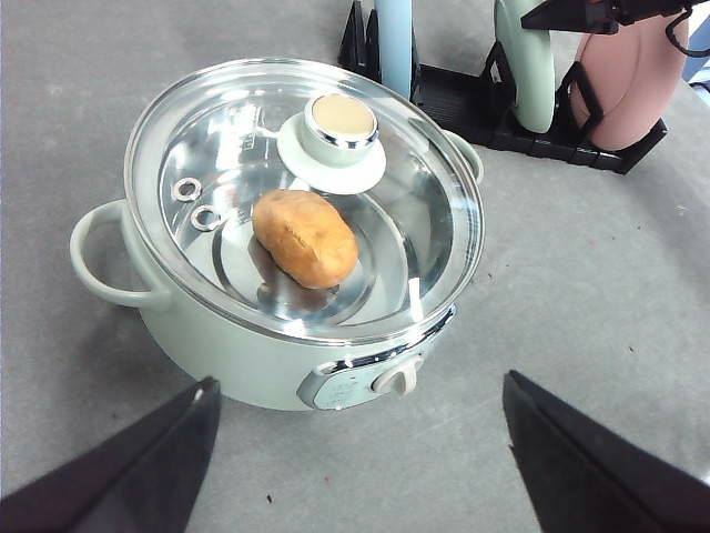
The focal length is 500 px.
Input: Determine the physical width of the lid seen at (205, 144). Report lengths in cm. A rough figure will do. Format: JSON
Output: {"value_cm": 24}
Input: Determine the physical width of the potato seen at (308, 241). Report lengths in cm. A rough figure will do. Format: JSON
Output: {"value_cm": 6}
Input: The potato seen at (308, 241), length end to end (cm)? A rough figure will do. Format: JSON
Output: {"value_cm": 9}
